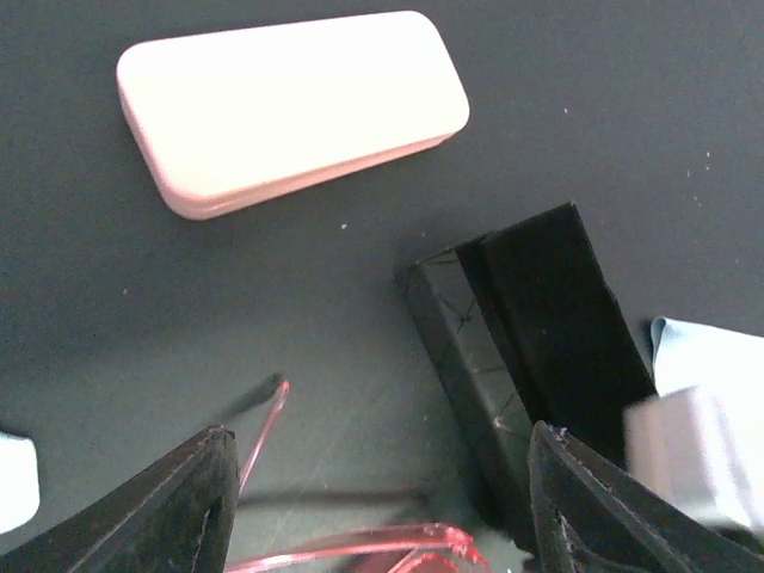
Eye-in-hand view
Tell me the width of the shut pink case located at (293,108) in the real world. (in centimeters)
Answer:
That'd be about 7.2 cm.
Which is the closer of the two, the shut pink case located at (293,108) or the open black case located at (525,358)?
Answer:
The shut pink case.
